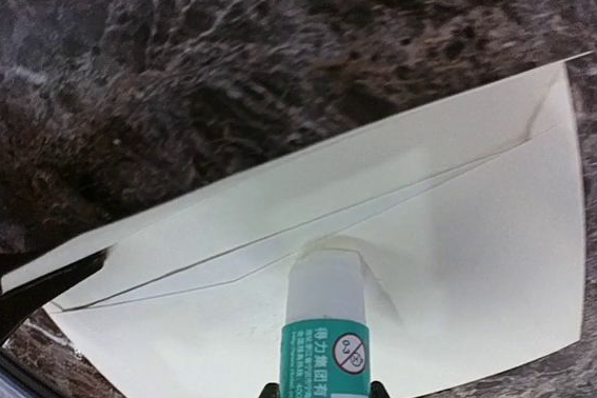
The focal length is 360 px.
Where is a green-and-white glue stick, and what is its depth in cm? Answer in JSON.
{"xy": [322, 352], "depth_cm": 7.8}
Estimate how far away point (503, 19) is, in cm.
7.0
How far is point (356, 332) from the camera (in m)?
0.08
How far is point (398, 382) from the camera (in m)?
0.13
